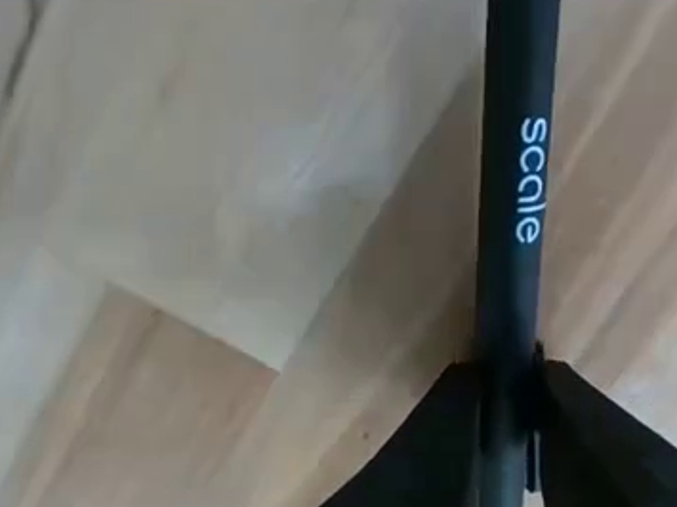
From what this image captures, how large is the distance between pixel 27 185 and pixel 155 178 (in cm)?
2.0

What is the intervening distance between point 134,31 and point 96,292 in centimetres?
4.3

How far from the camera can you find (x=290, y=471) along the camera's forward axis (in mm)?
121

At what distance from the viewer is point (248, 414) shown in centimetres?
11.8

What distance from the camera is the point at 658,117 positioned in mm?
96

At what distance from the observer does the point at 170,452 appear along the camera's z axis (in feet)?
0.396

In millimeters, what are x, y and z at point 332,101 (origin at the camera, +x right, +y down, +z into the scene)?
(0, -24, 102)

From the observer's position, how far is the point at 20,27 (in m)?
0.104

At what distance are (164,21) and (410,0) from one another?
3.7 cm

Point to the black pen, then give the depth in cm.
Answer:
[515,151], 8.9 cm

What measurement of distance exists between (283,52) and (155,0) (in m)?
0.020

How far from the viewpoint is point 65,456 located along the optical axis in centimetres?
12.2

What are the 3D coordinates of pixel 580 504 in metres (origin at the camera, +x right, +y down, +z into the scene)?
(0.029, 0.031, 0.070)

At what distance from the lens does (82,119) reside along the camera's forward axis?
0.106m

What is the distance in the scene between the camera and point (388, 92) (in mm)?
100
